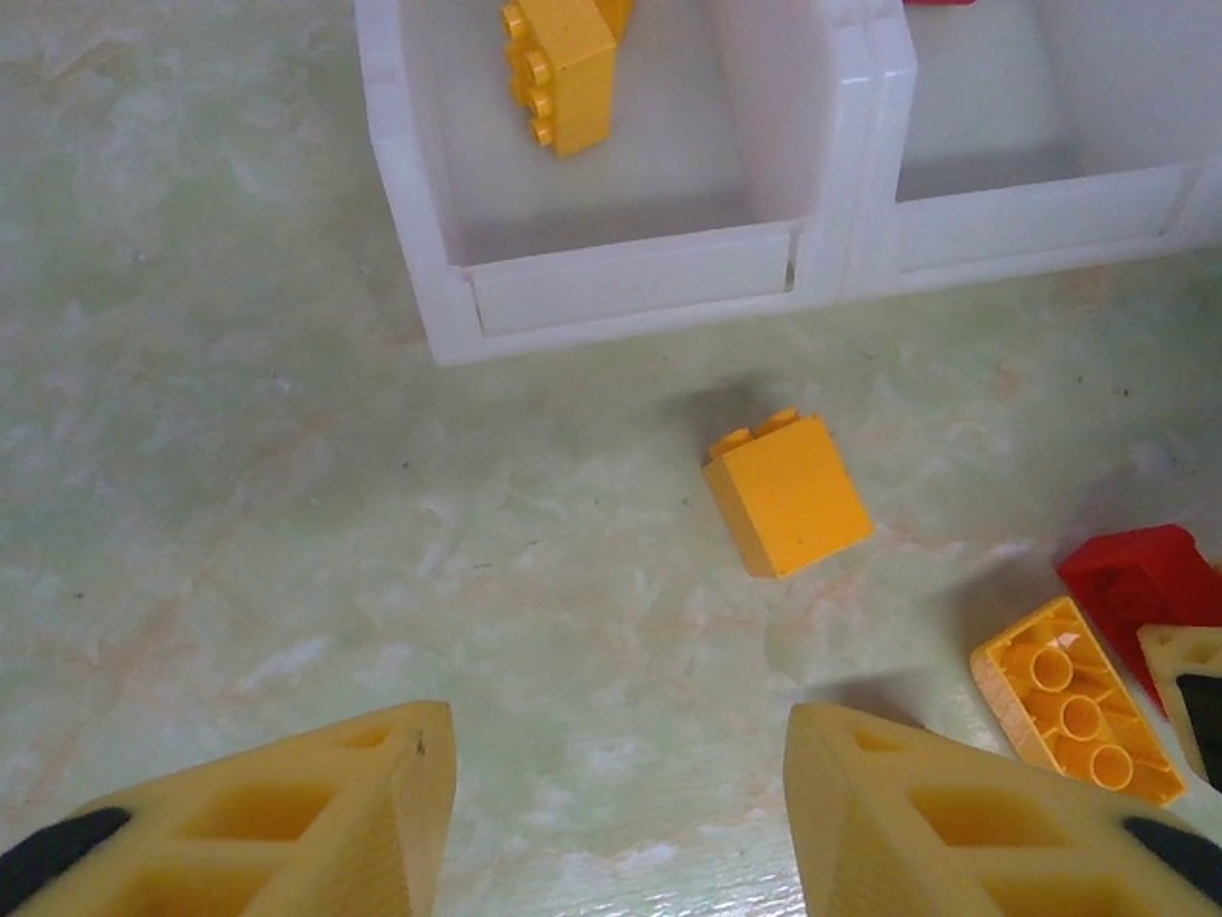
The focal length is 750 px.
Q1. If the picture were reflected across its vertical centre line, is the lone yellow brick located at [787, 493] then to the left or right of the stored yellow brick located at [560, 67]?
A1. left

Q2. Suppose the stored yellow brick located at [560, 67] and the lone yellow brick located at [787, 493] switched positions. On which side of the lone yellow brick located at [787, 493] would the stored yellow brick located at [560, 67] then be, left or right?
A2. right

